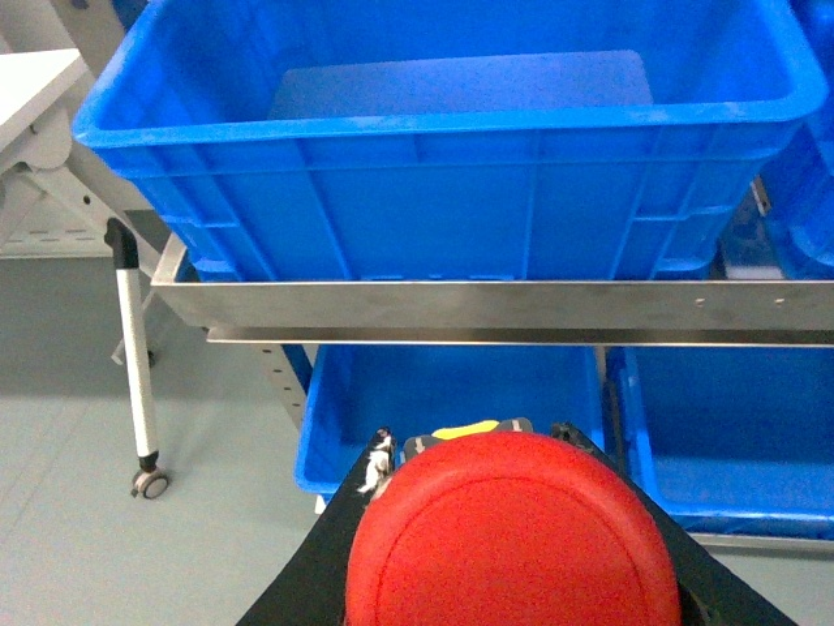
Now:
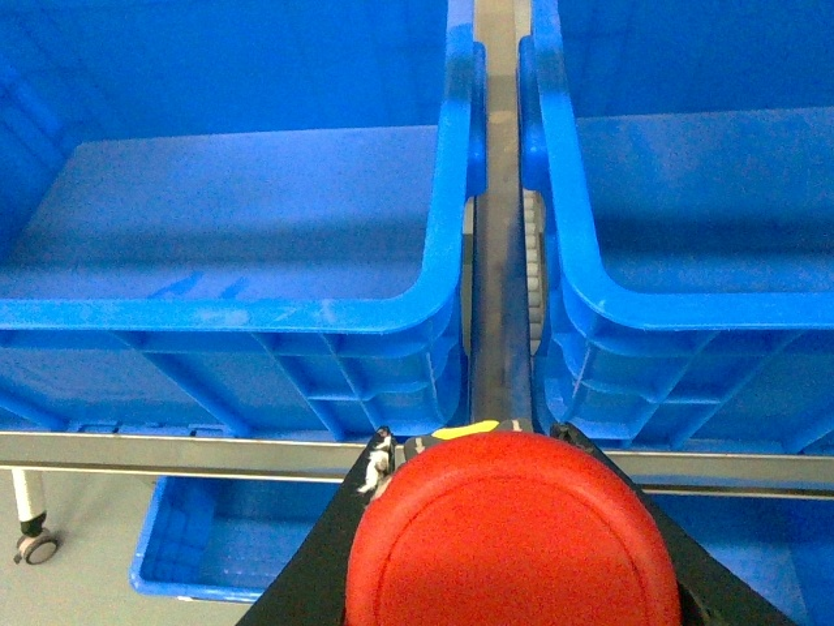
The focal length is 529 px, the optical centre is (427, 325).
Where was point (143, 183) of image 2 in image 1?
[355, 100]
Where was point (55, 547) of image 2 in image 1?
[166, 483]
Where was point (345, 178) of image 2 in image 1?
[544, 94]
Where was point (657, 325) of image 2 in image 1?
out of view
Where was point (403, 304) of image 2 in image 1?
[788, 103]
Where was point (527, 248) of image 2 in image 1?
hidden
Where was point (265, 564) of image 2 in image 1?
hidden
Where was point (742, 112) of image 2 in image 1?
out of view
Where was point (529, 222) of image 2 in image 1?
hidden
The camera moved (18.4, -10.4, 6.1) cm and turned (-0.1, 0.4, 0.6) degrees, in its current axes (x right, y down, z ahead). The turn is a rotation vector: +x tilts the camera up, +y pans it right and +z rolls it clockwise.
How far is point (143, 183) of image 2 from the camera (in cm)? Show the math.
In image 1: (355, 100)
Lens distortion: small
With the camera's turn undone = (355, 100) rotated by (0.1, -0.4, -0.6) degrees = (349, 99)
Shift in x = 349 - 143 = 206 px
Pixels from centre = 349 - 427 = -78 px
Depth = (focal length * move right - pixels from centre * move ahead) / shift = (529 * 18.4 - (-78) * 6.1) / 206 = (9733.6 - (-475.8)) / 206 = 10209.4 / 206 = 49.6 cm
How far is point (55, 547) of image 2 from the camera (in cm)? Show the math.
In image 1: (166, 483)
Lens distortion: small
With the camera's turn undone = (166, 483) rotated by (0.1, -0.4, -0.6) degrees = (163, 485)
Shift in x = 163 - 55 = 108 px
Pixels from centre = 163 - 427 = -264 px
Depth = (focal length * move right - pixels from centre * move ahead) / shift = (529 * 18.4 - (-264) * 6.1) / 108 = (9733.6 - (-1610.4)) / 108 = 11344 / 108 = 105.0 cm
